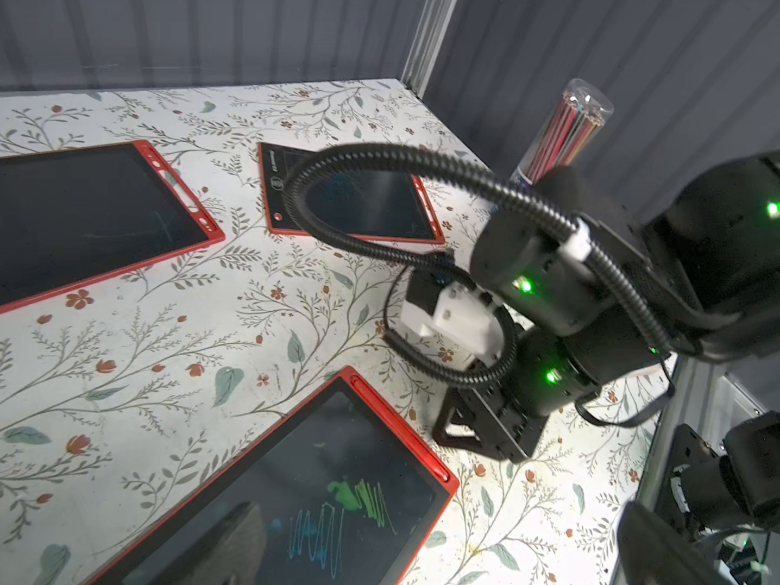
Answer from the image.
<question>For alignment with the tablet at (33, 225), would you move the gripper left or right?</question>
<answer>left</answer>
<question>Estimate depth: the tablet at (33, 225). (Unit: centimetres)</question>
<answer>29.4</answer>
